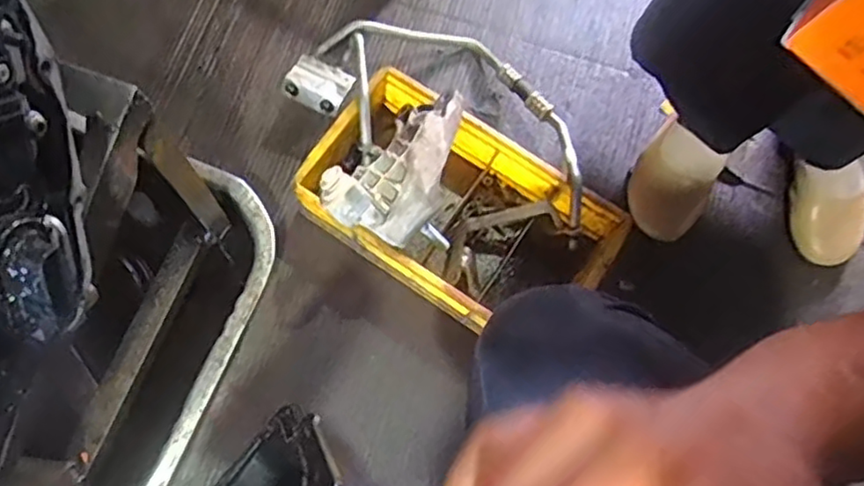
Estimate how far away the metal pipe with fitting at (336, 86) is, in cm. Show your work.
Edges: (283, 80), (583, 184)
Real size ≈ 40.0 cm
Size in the image = √((583 - 283)² + (184 - 80)²) = 318 px
Focal length ≈ 650 px
Distance from the camera = focal length × real size / size in the image = 650 × 40.0 / 318 = 81.8 cm
